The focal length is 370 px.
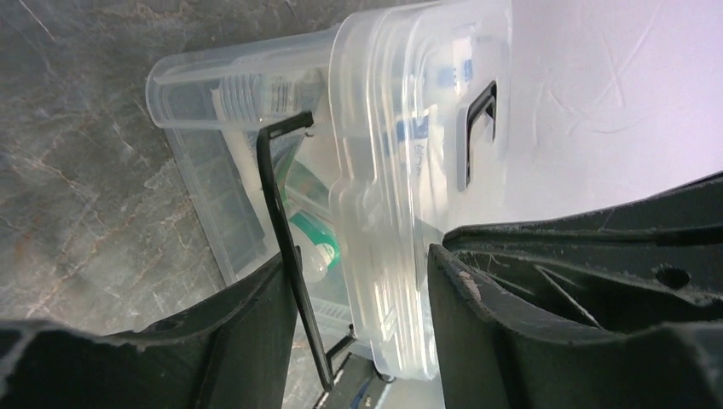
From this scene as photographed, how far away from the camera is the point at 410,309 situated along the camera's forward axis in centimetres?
14.9

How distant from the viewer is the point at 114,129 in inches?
6.37

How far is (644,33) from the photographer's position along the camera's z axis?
1.619 ft

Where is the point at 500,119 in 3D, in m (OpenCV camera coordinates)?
(0.101, -0.065, 0.278)

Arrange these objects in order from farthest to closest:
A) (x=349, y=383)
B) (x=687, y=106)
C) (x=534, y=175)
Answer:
(x=534, y=175)
(x=687, y=106)
(x=349, y=383)

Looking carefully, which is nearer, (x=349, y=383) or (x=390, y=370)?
(x=390, y=370)

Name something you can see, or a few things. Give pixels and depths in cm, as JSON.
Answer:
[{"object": "swung-out black side clip", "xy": [286, 247], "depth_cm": 12.7}]

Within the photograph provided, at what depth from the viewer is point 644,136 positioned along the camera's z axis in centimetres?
54.8

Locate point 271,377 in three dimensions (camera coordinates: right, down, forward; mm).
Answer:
(-26, 47, 101)

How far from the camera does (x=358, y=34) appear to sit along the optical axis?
0.359 ft

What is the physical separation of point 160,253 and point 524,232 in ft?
0.574

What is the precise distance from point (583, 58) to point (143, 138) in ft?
1.923

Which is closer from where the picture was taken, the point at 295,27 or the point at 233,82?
the point at 233,82

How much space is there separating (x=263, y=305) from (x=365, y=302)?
0.180 ft

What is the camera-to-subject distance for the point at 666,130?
0.532 meters

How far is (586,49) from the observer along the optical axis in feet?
1.735

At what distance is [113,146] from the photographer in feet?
0.533

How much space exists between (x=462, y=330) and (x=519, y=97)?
58.8 centimetres
